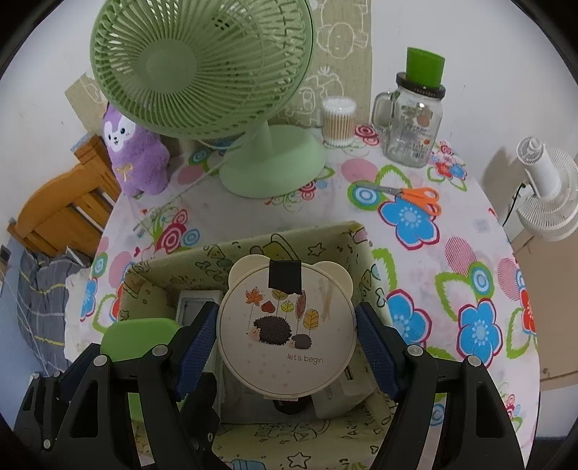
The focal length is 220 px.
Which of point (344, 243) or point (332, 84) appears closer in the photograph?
point (344, 243)

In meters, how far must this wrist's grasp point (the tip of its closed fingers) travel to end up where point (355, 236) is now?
0.066

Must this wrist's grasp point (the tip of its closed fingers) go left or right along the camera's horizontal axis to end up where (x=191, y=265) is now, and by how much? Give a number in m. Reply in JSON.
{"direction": "left", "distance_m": 0.074}

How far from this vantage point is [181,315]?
0.574 ft

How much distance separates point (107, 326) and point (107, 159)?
356 mm

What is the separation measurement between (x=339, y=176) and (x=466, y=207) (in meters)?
0.204

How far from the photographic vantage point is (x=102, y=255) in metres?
0.304

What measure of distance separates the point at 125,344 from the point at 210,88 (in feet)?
0.641

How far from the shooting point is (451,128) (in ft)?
1.180

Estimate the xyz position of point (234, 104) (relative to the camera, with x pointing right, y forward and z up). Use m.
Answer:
(-0.044, 0.154, 0.119)

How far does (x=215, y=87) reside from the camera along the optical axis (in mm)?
133

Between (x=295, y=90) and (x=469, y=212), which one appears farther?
(x=469, y=212)

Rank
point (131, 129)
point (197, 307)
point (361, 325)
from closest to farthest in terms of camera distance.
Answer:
1. point (361, 325)
2. point (197, 307)
3. point (131, 129)

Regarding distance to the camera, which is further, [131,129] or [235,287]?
[131,129]

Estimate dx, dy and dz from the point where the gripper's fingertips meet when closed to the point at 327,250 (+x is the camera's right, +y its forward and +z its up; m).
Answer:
(0.029, 0.036, 0.034)

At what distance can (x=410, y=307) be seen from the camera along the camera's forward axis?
0.661ft

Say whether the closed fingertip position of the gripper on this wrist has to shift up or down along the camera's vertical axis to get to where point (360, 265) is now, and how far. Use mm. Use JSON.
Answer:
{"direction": "up", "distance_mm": 25}

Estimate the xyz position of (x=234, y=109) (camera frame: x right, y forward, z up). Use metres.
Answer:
(-0.045, 0.161, 0.118)

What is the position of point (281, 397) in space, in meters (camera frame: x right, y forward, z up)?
(-0.003, 0.094, -0.075)

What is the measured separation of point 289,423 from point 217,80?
0.287m

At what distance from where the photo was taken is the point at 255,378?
0.319 feet

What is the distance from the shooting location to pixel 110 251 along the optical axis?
0.305 metres

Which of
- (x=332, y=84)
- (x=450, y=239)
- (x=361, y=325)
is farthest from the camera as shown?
(x=332, y=84)

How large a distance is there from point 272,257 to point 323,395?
0.363 feet

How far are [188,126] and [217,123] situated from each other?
2.8cm

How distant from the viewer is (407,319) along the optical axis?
0.645 feet

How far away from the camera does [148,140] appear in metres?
0.290
